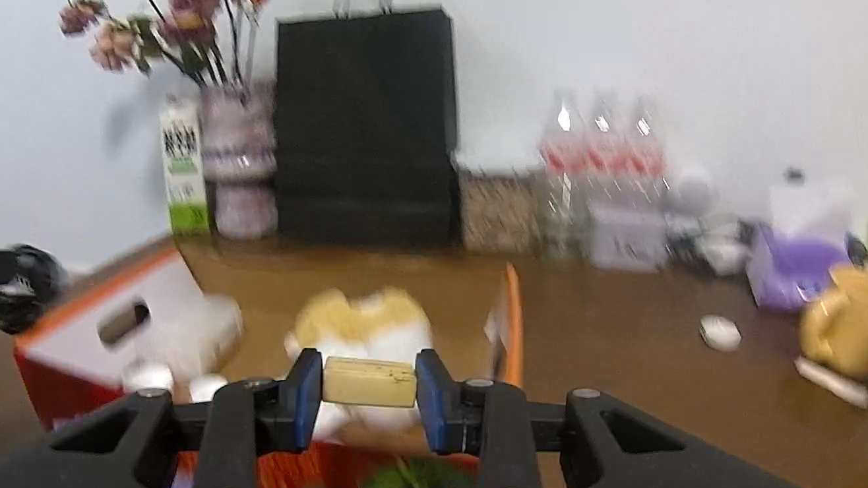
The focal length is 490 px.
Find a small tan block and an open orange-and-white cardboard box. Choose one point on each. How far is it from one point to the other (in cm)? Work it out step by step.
Small tan block: at (368, 381), depth ~ 12.8 cm
Open orange-and-white cardboard box: at (103, 329), depth ~ 36.2 cm
Difference in the image plane ~ 22.4 cm
Depth difference = 36.2 - 12.8 = 23.4 cm
Straight-line distance = sqrt(difference in the image plane**2 + depth difference**2) = sqrt(22.4**2 + 23.4**2) = 32.4 cm
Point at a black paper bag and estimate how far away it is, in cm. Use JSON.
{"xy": [364, 124], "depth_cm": 65.4}
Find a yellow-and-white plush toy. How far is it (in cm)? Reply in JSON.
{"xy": [361, 315], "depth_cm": 36.9}
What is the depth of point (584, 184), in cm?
62.0
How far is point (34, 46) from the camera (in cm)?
92.3
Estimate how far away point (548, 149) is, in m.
0.644
